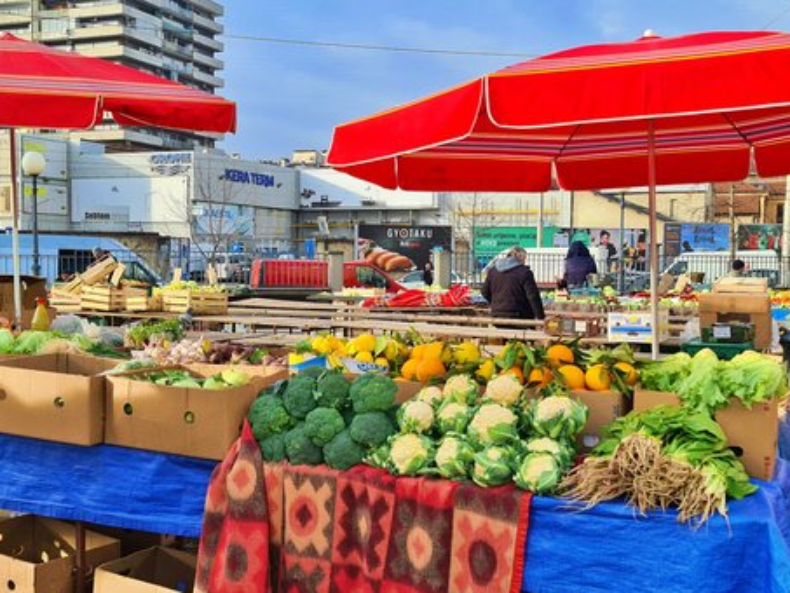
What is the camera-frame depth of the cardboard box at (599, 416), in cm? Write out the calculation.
Edges: (587, 390), (587, 451)
Real span parallel to the image plane ≈ 25.0 cm
Apparent span = 451 − 390 = 61 px
Focal length ≈ 910 px
Distance = focal length × real span / apparent span = 910 × 25.0 / 61 = 373.0 cm
